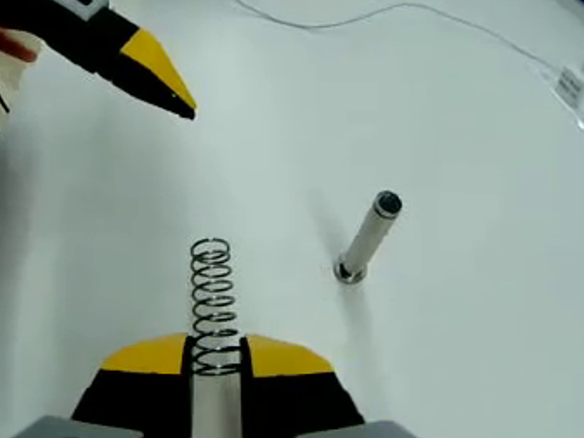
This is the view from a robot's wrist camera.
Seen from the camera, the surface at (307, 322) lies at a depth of 168 millimeters.
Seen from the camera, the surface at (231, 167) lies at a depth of 214 millimeters.
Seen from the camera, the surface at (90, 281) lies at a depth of 160 millimeters.
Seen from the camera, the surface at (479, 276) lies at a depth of 193 millimeters.
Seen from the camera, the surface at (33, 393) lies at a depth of 122 millimeters.
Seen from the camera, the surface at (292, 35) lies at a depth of 319 millimeters.
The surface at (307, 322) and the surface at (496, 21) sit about 556 millimeters from each other.
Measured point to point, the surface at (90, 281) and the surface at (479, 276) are 210 millimeters apart.
